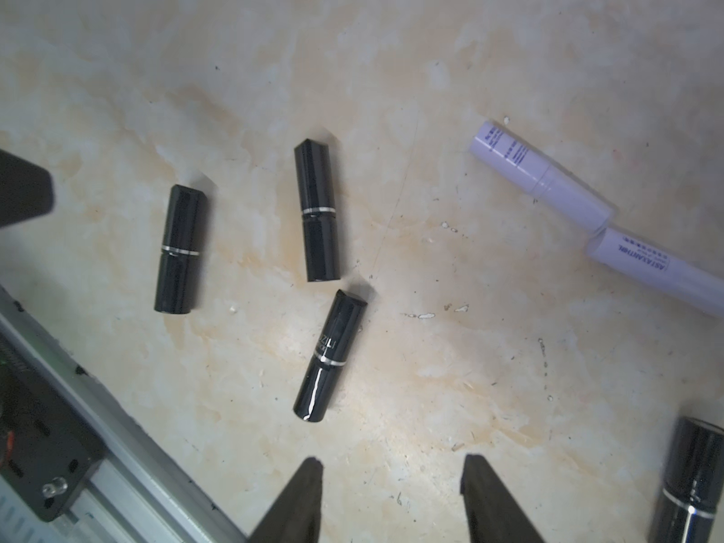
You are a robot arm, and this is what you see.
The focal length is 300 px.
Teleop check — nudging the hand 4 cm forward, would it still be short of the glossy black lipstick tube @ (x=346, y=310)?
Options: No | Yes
Yes
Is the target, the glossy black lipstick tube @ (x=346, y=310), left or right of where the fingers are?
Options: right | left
left
